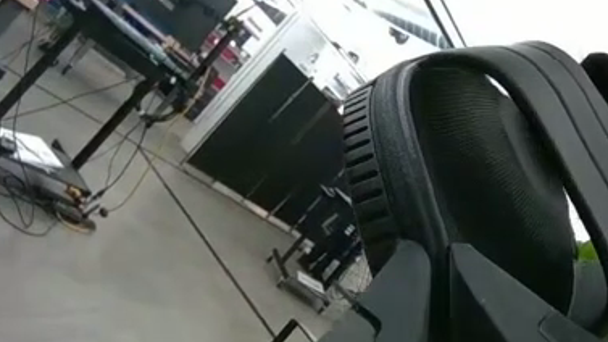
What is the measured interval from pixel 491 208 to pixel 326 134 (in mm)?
5192

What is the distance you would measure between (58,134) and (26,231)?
3.498ft

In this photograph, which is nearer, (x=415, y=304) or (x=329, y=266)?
(x=415, y=304)

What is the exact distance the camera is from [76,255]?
2.759 meters

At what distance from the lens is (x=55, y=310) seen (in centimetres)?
227.9

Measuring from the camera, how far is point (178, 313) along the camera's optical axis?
295.4cm

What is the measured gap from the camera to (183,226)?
161.55 inches

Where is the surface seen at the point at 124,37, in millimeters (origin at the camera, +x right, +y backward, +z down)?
(-919, -2914, -697)

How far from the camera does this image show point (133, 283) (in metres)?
2.892

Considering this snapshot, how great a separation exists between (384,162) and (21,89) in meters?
3.307

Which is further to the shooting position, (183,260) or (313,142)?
(313,142)

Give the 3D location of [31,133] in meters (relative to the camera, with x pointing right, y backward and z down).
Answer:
(-1.563, -3.317, -0.220)

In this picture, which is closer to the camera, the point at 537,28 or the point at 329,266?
the point at 537,28

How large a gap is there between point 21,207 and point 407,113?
302.1 cm

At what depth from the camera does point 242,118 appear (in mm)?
5232

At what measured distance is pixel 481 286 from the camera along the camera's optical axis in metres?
0.079

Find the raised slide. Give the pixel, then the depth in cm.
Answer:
[494, 186], 14.1 cm

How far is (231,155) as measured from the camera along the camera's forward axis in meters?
5.281
